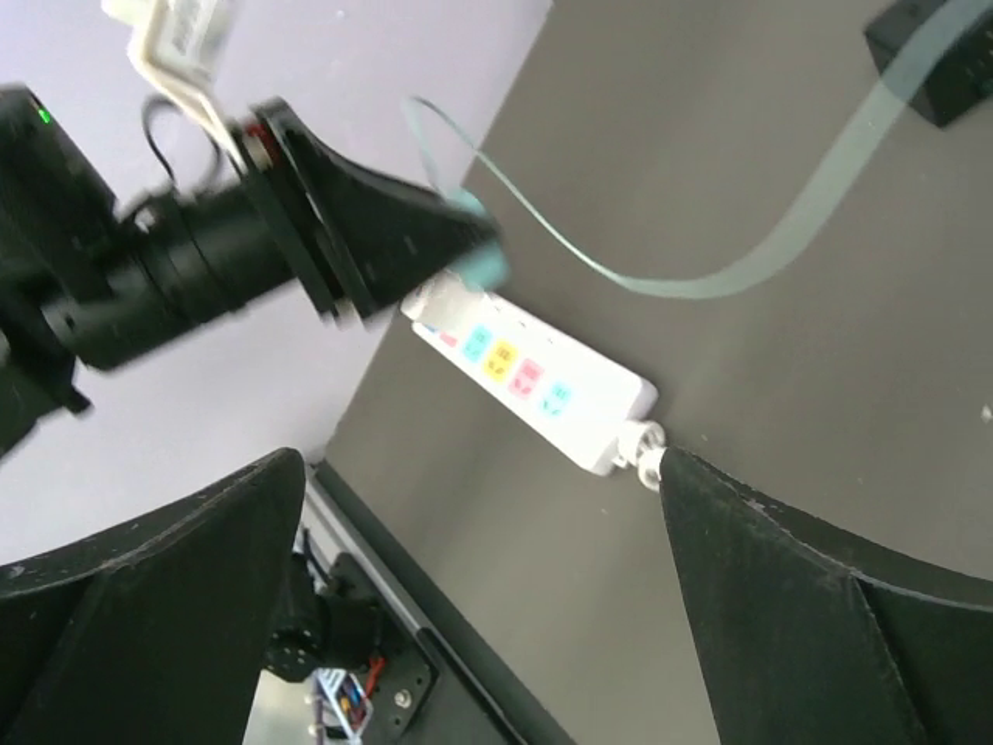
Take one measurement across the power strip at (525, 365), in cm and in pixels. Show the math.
Real size ≈ 7.5 cm
Edges: (504, 403), (548, 327)
Size in the image = sqrt((548 - 504)^2 + (403 - 327)^2) = 88 px
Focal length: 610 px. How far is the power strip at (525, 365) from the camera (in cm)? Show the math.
Distance = focal length * real size / size in the image = 610 * 7.5 / 88 = 52.0 cm
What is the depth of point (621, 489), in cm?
45.2
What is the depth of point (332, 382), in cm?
82.0
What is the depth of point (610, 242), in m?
0.546
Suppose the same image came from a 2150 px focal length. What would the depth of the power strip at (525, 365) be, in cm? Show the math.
Distance = focal length * real size / size in the image = 2150 * 7.5 / 88 = 183.2 cm
